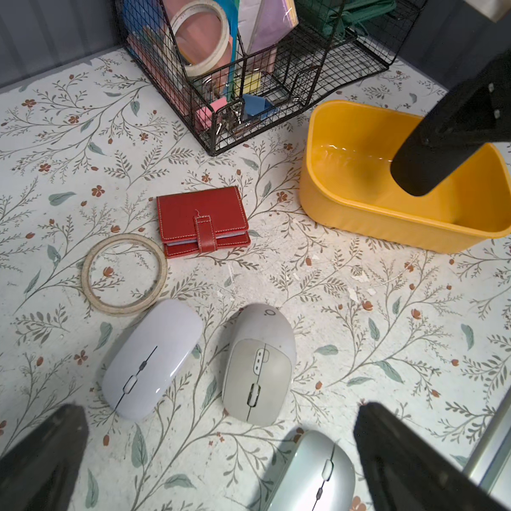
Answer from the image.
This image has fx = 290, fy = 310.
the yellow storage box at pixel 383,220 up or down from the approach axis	down
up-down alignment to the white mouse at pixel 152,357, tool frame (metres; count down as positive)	0.11
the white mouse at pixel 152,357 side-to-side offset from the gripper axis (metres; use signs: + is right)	-0.06
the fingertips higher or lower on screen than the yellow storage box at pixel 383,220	lower
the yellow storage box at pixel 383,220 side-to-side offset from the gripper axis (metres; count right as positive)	0.19
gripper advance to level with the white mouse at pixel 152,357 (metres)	0.13
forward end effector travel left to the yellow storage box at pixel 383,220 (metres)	0.24
